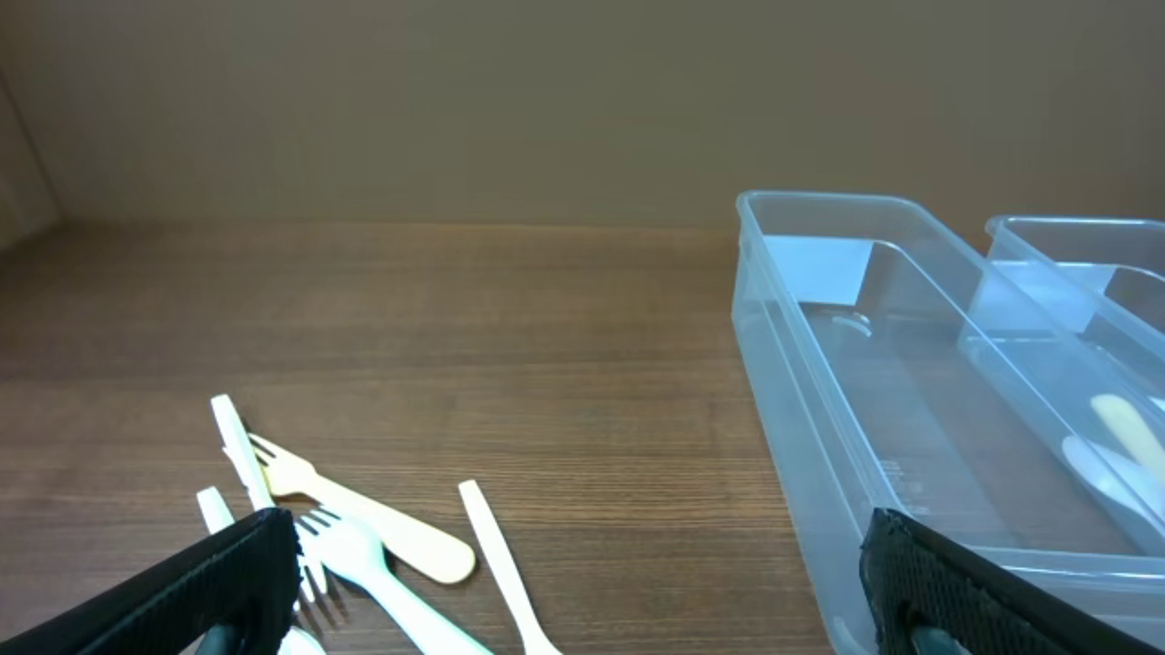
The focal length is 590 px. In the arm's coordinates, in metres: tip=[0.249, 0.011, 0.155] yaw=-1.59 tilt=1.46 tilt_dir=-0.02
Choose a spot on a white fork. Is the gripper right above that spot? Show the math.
White fork: at (350, 548)
Going straight down, the gripper lands: below the image
Offset right in the image ~ -0.101 m
Offset up in the image ~ 0.108 m
Image right, in the arm's axes = (cos(yaw), sin(yaw)) = (cos(-1.59), sin(-1.59)) = (-0.019, -1.000)
Image up, in the arm's axes = (-sin(yaw), cos(yaw)) = (1.000, -0.019)
Move = offset right * image right + offset up * image up = -0.101 * (-0.019, -1.000) + 0.108 * (1.000, -0.019) = (0.110, 0.099) m
New position = tip + move = (0.249, 0.011) + (0.110, 0.099) = (0.359, 0.110) m
Length of the move = sqrt(0.110**2 + 0.099**2) = 0.148 m
Lined up (within 0.02 m)? 0.148 >= 0.02, so no
